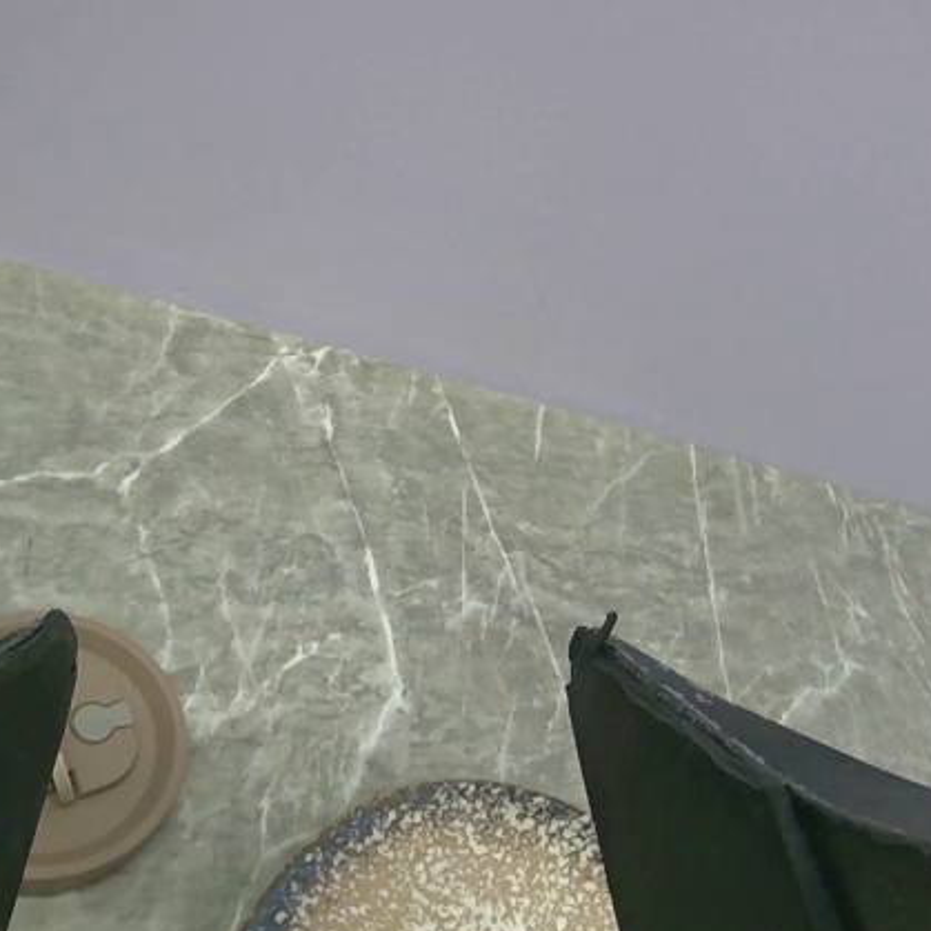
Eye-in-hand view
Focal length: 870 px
Does the speckled plate seen at <441, 927> appear on the left or right relative to the tool tip? Reply in plain English.
Right, as far as I can tell.
If I'm looking through this camera, how far away is the brown lid seen at <121, 765>? Answer in cm. Reply in plain English.
The camera is 36 cm from the brown lid seen at <121, 765>.
In this wrist-cam shot, is the brown lid seen at <121, 765> on the left or the right side of the fingers? Reply in plain English.
I'm going with left.
Would the gripper still be short of the speckled plate seen at <441, 927> after advancing 1.8 cm in the direction it points? (Y/N)
Y
